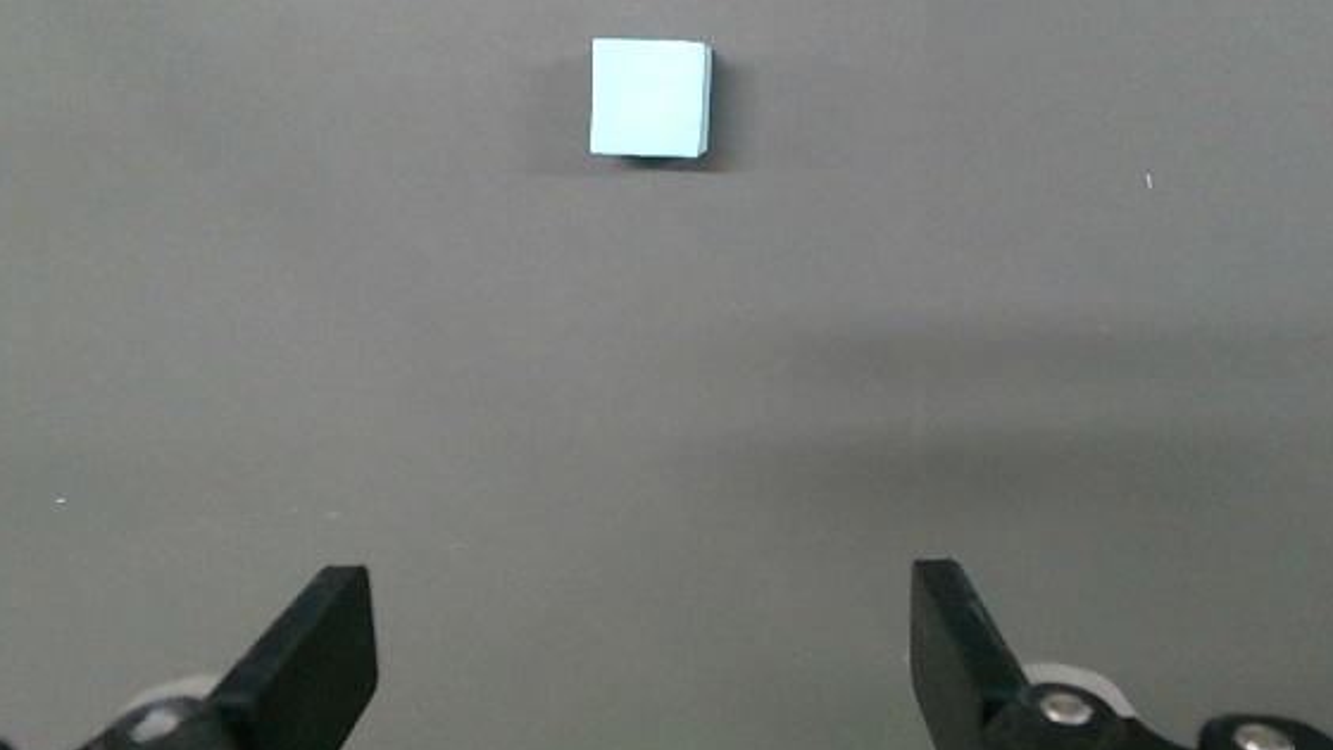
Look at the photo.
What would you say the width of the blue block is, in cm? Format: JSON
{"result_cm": 6.0}
